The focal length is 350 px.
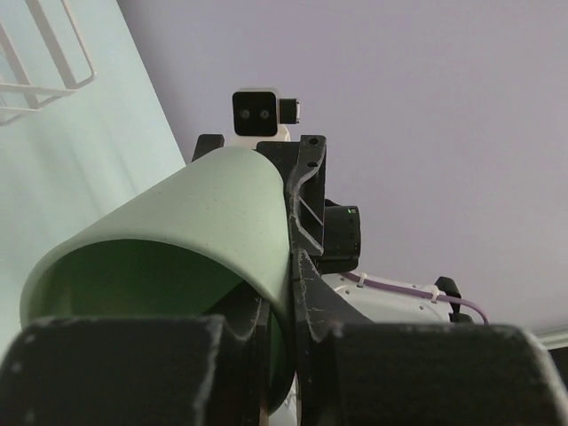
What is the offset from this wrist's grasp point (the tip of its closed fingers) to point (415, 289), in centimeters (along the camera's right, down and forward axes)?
(15.9, 7.3, 27.3)

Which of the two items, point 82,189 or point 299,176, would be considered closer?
point 299,176

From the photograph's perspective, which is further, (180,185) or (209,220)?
(180,185)

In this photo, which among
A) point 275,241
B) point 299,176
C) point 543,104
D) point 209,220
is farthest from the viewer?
point 543,104

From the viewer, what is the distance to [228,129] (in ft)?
2.51

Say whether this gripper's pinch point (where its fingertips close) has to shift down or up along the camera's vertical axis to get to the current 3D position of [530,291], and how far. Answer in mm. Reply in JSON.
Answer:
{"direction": "down", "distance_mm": 148}

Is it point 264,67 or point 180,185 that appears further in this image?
point 264,67

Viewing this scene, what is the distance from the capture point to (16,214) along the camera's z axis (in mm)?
366

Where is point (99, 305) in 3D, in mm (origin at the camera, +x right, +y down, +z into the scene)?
(-67, 32, 123)

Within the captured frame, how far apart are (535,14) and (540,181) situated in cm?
30.7

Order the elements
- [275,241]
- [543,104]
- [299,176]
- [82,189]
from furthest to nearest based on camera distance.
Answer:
1. [543,104]
2. [82,189]
3. [299,176]
4. [275,241]

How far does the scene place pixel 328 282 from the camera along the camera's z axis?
40.2 centimetres

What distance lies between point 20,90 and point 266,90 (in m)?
0.22

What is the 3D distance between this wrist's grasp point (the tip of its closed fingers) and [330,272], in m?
0.25

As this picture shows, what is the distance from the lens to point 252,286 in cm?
9.7

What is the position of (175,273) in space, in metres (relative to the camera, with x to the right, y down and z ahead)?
(-0.049, 0.025, 0.152)

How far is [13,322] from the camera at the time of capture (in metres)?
0.33

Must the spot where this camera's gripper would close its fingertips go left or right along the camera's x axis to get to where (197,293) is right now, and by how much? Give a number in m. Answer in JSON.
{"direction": "left", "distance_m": 0.037}

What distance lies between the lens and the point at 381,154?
0.73m

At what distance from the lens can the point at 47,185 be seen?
411 millimetres

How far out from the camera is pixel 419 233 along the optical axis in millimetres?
757

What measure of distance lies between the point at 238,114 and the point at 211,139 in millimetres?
42

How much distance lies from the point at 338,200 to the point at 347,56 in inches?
11.60

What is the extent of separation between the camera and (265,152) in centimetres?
29.8

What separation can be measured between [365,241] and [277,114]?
0.52m

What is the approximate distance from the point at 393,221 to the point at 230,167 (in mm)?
656

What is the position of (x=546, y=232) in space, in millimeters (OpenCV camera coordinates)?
(538, 36, 712)
